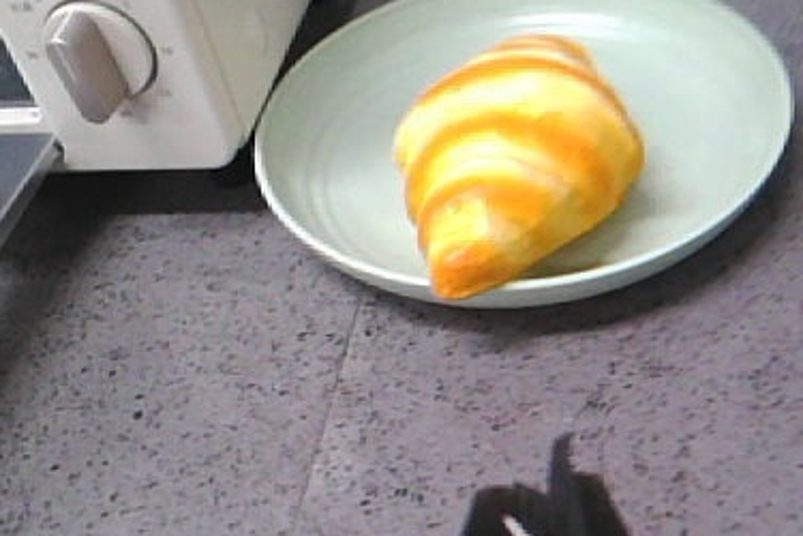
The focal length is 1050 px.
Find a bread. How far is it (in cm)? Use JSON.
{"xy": [521, 149], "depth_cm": 31.9}
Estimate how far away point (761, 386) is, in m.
0.316
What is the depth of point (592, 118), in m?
0.330
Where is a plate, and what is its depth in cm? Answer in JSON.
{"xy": [703, 84], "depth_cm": 41.1}
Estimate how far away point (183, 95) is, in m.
0.356
